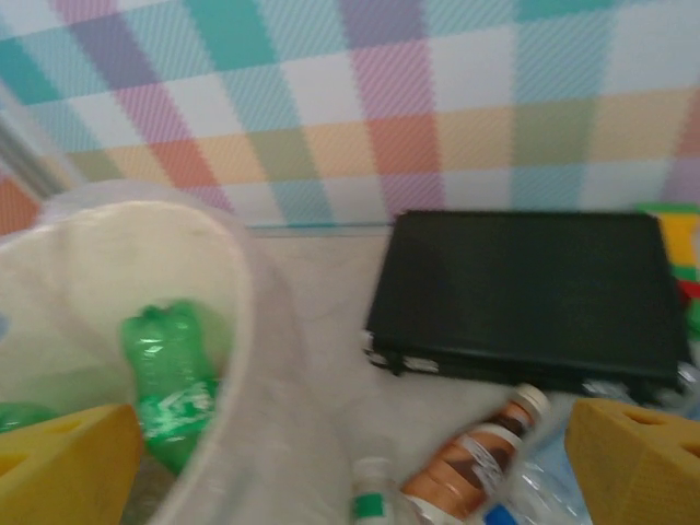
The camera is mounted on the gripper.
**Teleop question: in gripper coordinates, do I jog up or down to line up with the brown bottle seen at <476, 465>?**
Move the gripper down.

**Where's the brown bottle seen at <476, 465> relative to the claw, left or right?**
Hmm, right.

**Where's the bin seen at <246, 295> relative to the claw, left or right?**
Hmm, left.

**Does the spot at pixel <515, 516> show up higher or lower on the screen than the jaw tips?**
In the shot, the spot at pixel <515, 516> appears lower than the jaw tips.

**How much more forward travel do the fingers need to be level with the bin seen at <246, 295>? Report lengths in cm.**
11.1 cm more.

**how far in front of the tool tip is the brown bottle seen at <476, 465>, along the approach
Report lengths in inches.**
About 6.9 in.

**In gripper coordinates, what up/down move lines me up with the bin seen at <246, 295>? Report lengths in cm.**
Shift 3.3 cm down.

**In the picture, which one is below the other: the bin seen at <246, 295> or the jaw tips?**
In the picture, the jaw tips are below the bin seen at <246, 295>.

